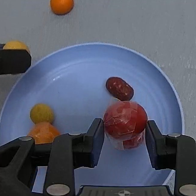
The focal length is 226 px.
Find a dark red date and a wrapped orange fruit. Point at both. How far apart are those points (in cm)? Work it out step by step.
Dark red date: pixel (119, 87), depth ≈ 24.3 cm
Wrapped orange fruit: pixel (44, 133), depth ≈ 20.8 cm
Offset in the image plane ≈ 8.6 cm
Depth offset = 24.3 - 20.8 = 3.5 cm
Distance = √(offset in the image plane² + depth offset²) = √(8.6² + 3.5²) = 9.3 cm
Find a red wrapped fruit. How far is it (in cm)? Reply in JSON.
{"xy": [125, 121], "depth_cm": 14.0}
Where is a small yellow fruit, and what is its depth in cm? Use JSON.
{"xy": [42, 113], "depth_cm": 23.1}
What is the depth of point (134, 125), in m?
0.140
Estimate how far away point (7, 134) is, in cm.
22.5
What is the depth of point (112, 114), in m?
0.145
